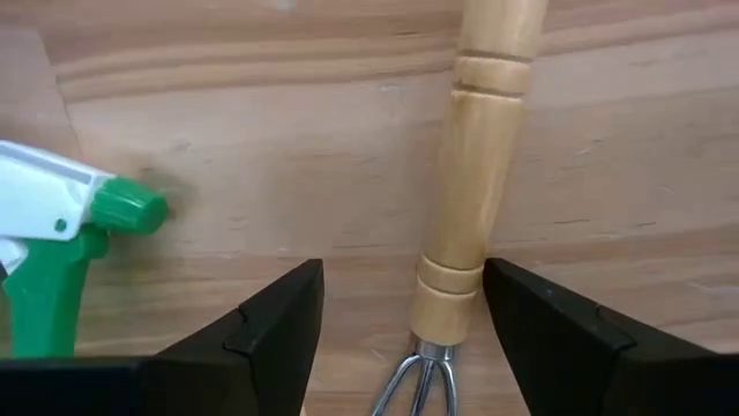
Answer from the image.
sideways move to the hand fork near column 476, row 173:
right: 1.4 centimeters
